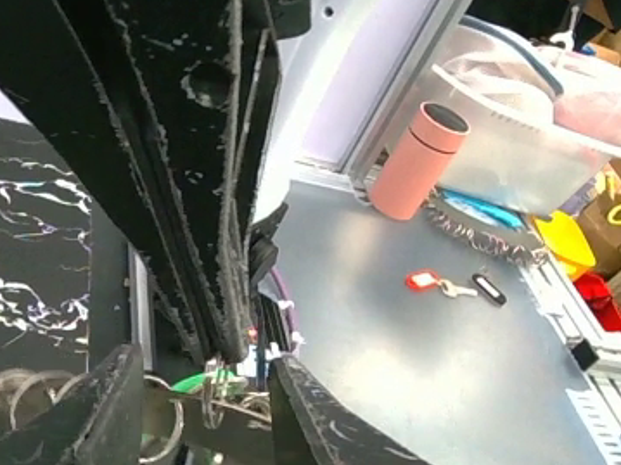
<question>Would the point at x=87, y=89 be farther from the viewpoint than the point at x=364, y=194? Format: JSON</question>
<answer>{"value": false}</answer>
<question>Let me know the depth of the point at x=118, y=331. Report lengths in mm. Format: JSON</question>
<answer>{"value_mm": 545}</answer>
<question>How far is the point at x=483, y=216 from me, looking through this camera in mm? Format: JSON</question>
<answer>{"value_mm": 951}</answer>
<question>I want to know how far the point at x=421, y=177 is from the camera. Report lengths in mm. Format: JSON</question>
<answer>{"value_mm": 834}</answer>
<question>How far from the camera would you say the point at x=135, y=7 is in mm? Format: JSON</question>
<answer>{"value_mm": 95}</answer>
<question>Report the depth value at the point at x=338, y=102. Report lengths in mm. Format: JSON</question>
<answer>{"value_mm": 851}</answer>
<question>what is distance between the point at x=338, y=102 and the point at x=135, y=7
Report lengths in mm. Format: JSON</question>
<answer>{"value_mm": 768}</answer>
